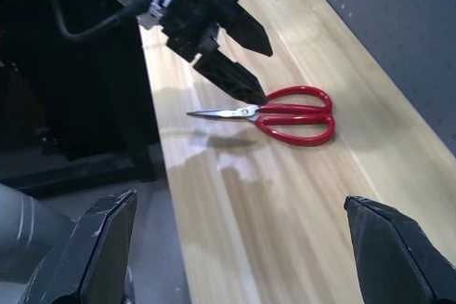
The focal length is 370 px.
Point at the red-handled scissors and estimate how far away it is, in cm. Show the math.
Location: (278, 113)
Opposite edges: (191, 115), (332, 115)
Span in pixels = 332 − 191 = 141 px
True span ≈ 15.9 cm
Depth = focal length × true span / span in pixels = 370 × 15.9 / 141 = 41.7 cm
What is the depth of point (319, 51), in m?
0.502
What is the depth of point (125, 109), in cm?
92.1
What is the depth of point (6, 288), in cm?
100.6
